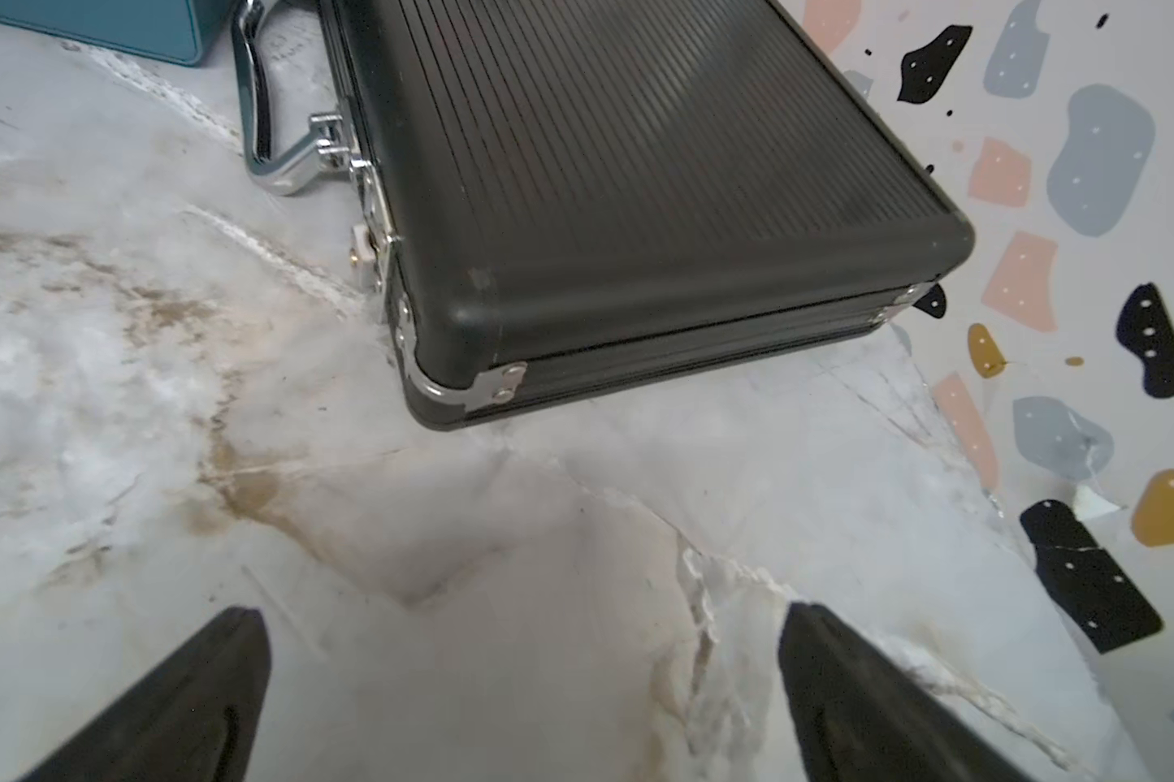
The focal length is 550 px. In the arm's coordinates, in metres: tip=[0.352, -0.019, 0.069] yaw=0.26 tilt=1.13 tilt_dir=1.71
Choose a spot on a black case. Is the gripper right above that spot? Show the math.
Black case: at (660, 205)
Going straight down, the gripper lands at: (477, 672)
Gap right in the image ≈ 0.035 m
Gap up in the image ≈ 0.101 m
Image right, in the arm's axes = (cos(yaw), sin(yaw)) = (cos(0.26), sin(0.26)) = (0.966, 0.257)
Image up, in the arm's axes = (-sin(yaw), cos(yaw)) = (-0.257, 0.966)
Move = gap right · image right + gap up · image up = 0.035 · (0.966, 0.257) + 0.101 · (-0.257, 0.966) = (0.008, 0.107) m
Goal = tip + move = (0.352, -0.019) + (0.008, 0.107) = (0.360, 0.088) m
Length of the move = √(0.008² + 0.107²) = 0.107 m
Lined up (within 0.02 m)? 0.107 ≥ 0.02, so no
